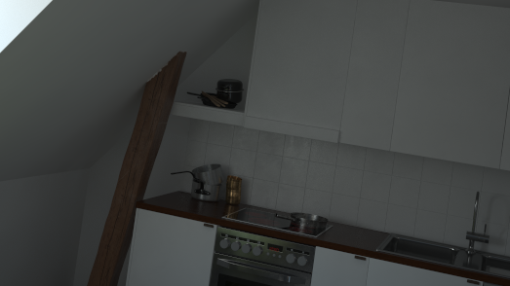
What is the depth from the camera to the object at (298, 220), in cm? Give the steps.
Edges: (276, 217), (326, 218)
Real size across the view ≈ 30.8 cm
Size in the image = sqrt((326 - 276)^2 + (218 - 217)^2) = 50 px
Focal length ≈ 860 px
Depth = focal length * real size / size in the image = 860 * 30.8 / 50 = 529.8 cm
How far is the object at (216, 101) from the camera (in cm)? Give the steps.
Edges: (197, 97), (240, 98)
Real size across the view ≈ 28.4 cm
Size in the image = sqrt((240 - 197)^2 + (98 - 97)^2) = 43 px
Depth = focal length * real size / size in the image = 860 * 28.4 / 43 = 568.0 cm
